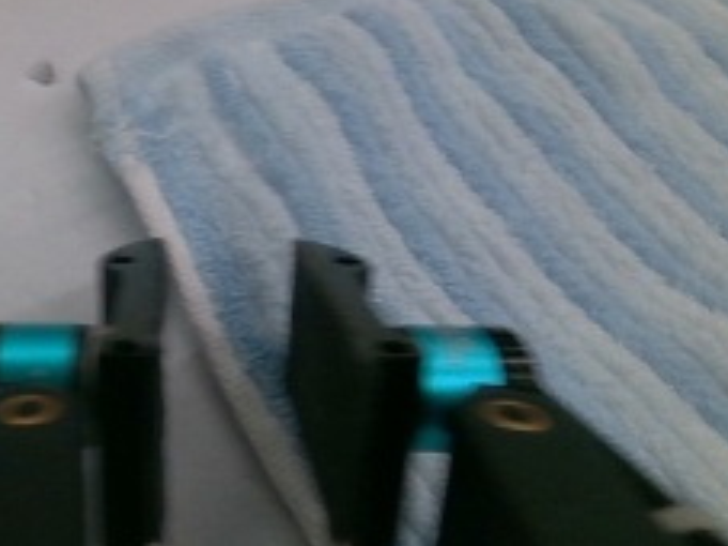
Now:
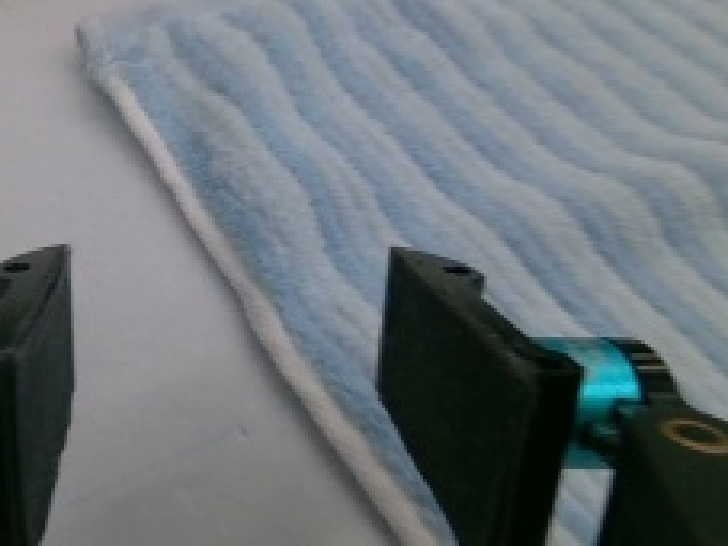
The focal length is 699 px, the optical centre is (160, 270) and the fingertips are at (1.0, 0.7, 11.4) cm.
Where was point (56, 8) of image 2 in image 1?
[4, 22]
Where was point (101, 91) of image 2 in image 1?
[110, 173]
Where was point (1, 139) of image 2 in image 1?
out of view
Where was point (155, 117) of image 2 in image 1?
[182, 217]
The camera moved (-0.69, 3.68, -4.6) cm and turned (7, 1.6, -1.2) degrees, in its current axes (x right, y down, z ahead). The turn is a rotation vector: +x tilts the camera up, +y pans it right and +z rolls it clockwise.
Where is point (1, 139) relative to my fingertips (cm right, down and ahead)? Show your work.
In image 1: out of view, so can't triangulate
Estimated depth ≈ 16.5 cm
Right of the camera = (x - centre x) · depth / focal length = (1 - 160) · 16.5 / 699 = -3.8 cm
Down from the camera = (y - centre y) · depth / focal length = (139 - 270) · 16.5 / 699 = -3.1 cm
From the fingertips = (right, down, depth) - fingertips = (-3.8, -3.1, 16.5) - (1.0, 0.7, 11.4) = (-4.8, -3.8, 5.1) cm
Between the fingers? no
